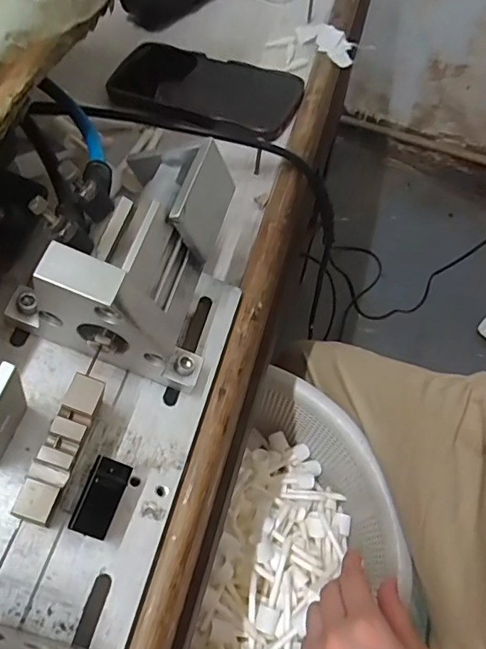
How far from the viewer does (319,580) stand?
1.417 ft

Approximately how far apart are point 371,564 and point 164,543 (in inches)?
10.98

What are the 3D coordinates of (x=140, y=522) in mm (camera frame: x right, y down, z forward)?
(-53, 103, 238)

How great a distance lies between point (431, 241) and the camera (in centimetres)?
135.0

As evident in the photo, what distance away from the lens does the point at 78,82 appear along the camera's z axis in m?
0.44

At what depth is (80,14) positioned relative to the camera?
243 mm

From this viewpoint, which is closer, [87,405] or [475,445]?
[87,405]

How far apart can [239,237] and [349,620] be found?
10.50 inches

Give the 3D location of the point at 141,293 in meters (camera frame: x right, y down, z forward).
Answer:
(-0.050, -0.014, 0.232)

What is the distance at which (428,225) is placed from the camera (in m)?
1.36

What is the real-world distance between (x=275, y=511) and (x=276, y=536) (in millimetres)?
40

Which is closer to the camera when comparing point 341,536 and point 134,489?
point 134,489

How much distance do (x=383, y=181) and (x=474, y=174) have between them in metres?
0.26

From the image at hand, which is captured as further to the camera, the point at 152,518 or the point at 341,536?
the point at 341,536

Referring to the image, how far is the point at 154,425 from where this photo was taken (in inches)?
10.33

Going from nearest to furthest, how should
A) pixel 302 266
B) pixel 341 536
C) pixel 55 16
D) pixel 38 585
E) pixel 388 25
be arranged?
pixel 38 585, pixel 55 16, pixel 341 536, pixel 302 266, pixel 388 25

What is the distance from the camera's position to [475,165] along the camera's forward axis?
1.38 meters

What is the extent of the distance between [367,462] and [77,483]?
30.0cm

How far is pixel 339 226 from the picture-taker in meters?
1.36

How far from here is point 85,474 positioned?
23.9 cm

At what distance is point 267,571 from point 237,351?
0.776 feet

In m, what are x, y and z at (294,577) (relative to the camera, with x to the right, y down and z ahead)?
(0.050, 0.241, 0.439)

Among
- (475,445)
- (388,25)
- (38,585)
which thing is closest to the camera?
(38,585)
